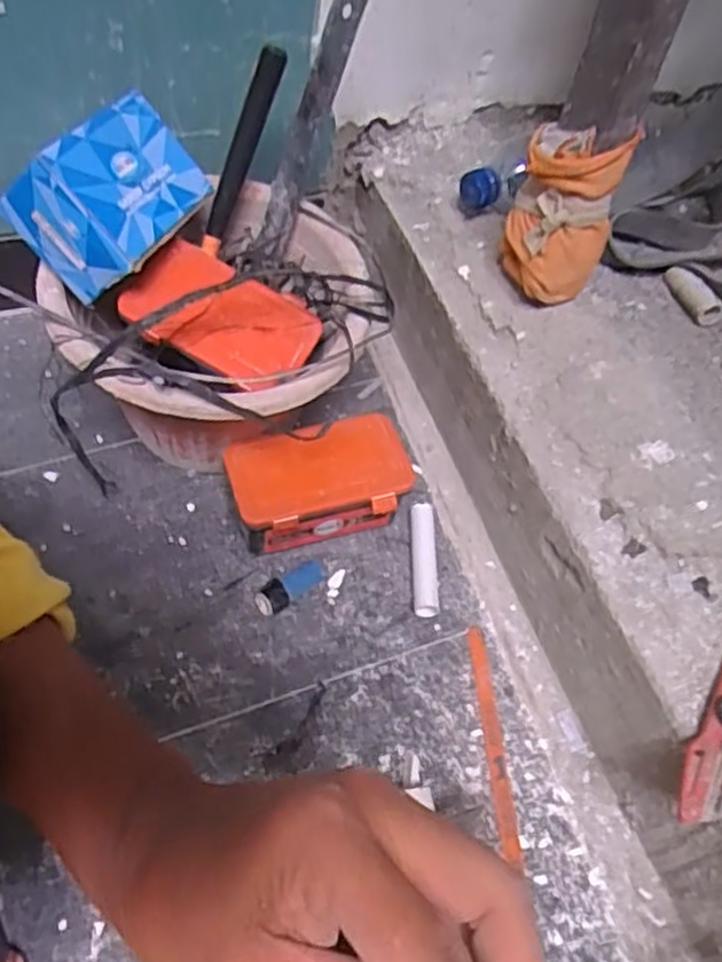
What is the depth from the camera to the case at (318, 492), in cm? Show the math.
Opposite edges: (233, 506), (410, 460)
True span across the line of sight ≈ 15.1 cm
Span in pixels = √((410 − 233)² + (506 − 460)²) = 183 px
Focal length ≈ 790 px
Depth = focal length × true span ÷ span in pixels = 790 × 15.1 ÷ 183 = 65.2 cm
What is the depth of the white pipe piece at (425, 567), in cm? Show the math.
Opposite edges: (421, 502), (427, 618)
True span across the line of sight ≈ 9.6 cm
Span in pixels = √((427 − 421)² + (618 − 502)²) = 116 px
Depth = focal length × true span ÷ span in pixels = 790 × 9.6 ÷ 116 = 65.4 cm
